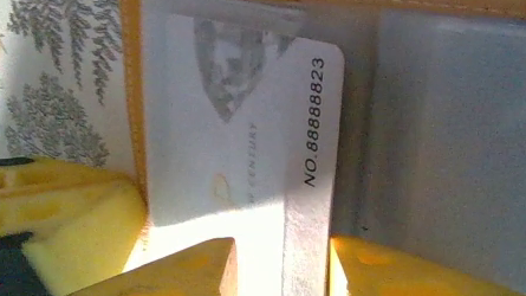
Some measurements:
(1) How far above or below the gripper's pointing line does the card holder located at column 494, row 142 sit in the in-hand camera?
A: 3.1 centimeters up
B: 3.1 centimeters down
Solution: A: 3.1 centimeters up
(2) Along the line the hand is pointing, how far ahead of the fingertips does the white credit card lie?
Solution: 2.1 centimeters
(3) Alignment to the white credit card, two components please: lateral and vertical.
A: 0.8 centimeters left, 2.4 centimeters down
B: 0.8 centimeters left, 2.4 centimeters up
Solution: B: 0.8 centimeters left, 2.4 centimeters up
